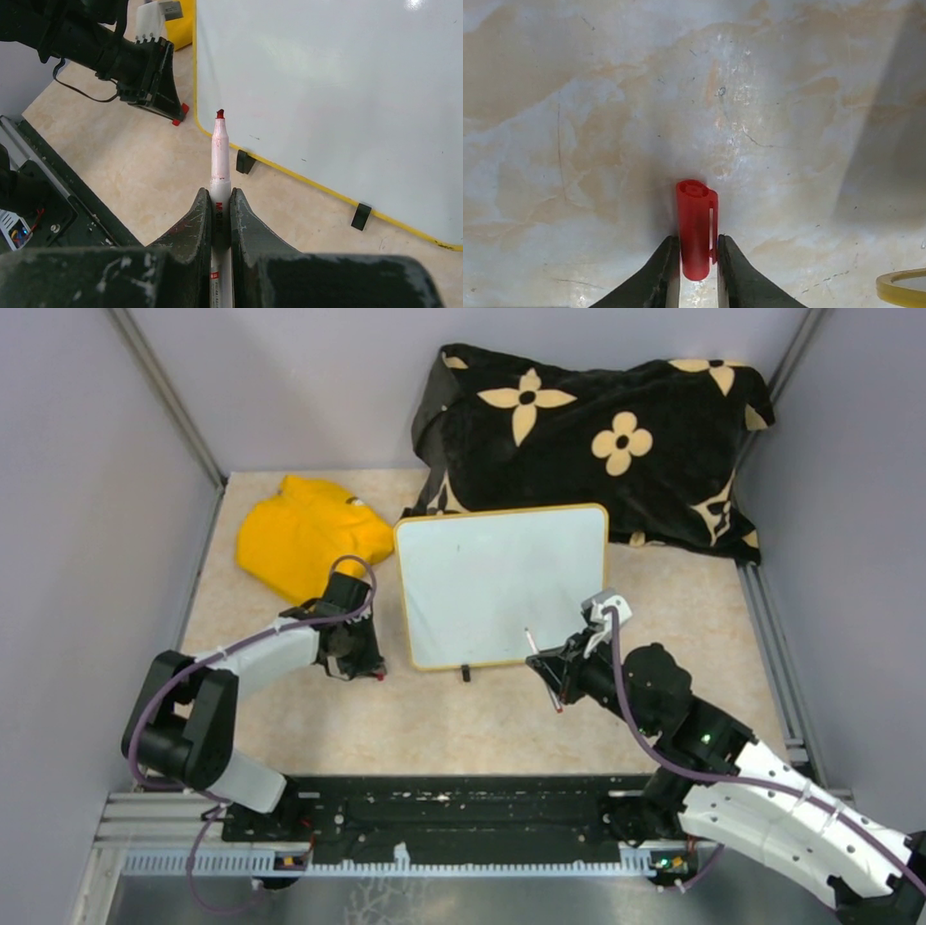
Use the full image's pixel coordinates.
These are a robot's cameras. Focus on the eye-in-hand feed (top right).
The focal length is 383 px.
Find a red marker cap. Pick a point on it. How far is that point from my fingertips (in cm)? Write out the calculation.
Where the fingertips would meet: pixel (698, 245), depth ≈ 14.9 cm
Red marker cap: pixel (697, 230), depth ≈ 14.2 cm
Ahead = object depth − fingertip depth = 14.2 − 14.9 = -0.7 cm
Right of the fingertips ≈ 0.0 cm
Down from the fingertips ≈ -0.6 cm
Straight-line distance = √(ahead² + right² + down²) = √((-0.7)² + 0.0² + (-0.6)²) = 0.9 cm
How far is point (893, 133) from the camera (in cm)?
15.0
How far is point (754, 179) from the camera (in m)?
0.146
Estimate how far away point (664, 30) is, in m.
0.111
